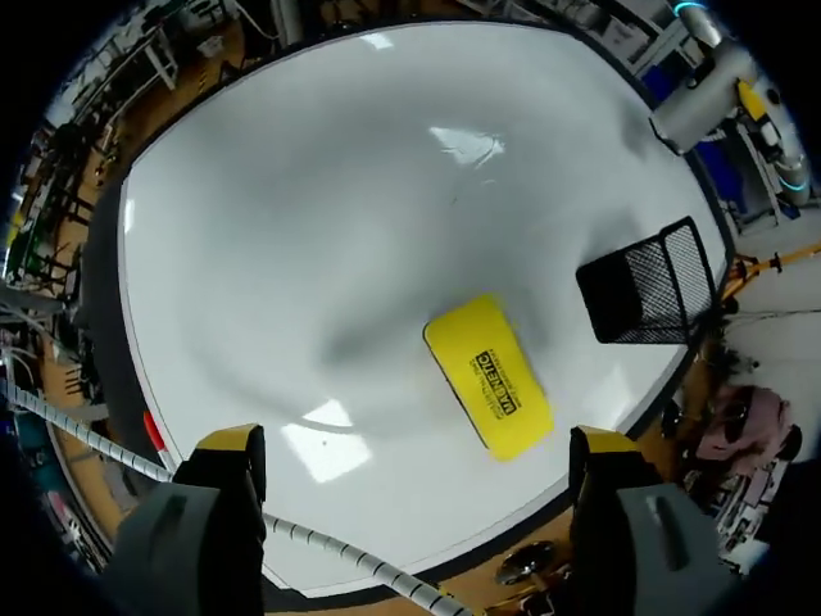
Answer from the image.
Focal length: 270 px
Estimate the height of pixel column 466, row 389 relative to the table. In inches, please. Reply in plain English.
Relative to the table, the height of pixel column 466, row 389 is 1.0 in.
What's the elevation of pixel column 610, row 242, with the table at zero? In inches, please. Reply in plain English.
Relative to the table, the height of pixel column 610, row 242 is 0.0 in.
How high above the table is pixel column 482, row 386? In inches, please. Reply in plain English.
Pixel column 482, row 386 is 1.0 in above the table.
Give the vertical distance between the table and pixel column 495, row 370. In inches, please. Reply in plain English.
Measured up from the table, pixel column 495, row 370 is at 0.9 in.
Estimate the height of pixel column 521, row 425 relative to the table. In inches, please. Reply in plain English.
Relative to the table, the height of pixel column 521, row 425 is 1.0 in.
